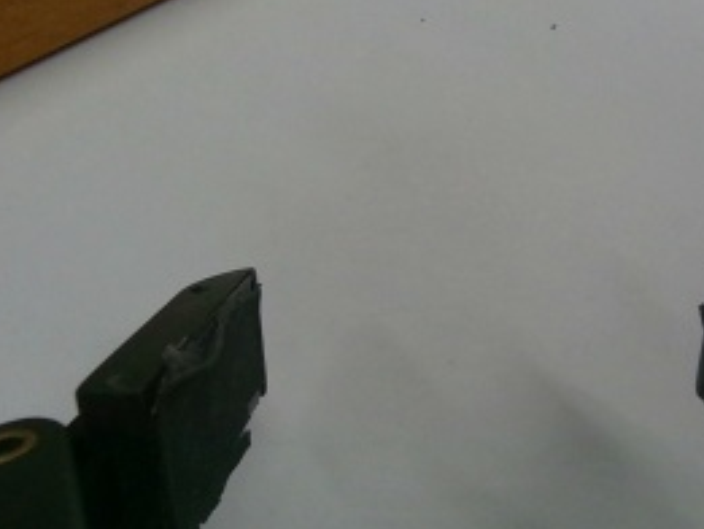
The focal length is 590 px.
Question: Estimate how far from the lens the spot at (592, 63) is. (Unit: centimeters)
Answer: 17.9 cm

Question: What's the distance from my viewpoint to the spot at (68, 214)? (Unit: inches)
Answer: 5.8 in

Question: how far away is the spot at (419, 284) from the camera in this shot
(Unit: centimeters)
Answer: 13.8 cm

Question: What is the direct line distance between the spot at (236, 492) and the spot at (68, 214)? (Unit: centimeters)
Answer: 7.7 cm

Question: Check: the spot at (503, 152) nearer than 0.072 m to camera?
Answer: no

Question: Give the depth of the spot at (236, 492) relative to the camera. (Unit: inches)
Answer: 4.5 in

